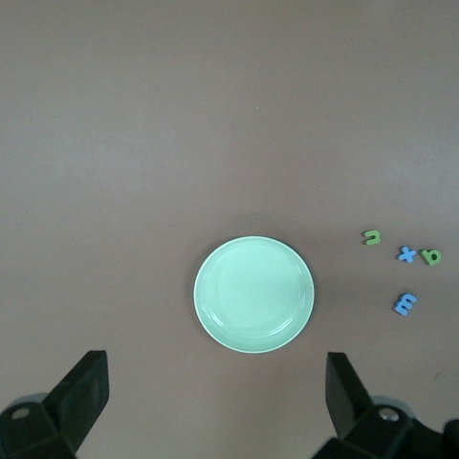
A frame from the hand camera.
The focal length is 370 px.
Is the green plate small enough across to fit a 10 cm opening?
No
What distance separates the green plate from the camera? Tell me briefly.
63.3 cm or so.
